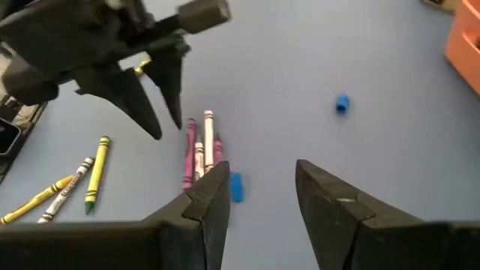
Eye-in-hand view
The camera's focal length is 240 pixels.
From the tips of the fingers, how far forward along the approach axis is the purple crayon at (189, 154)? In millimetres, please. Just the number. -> 122
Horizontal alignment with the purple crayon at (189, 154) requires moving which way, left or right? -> left
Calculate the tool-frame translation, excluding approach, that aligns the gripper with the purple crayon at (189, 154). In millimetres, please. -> 60 left, 48 down
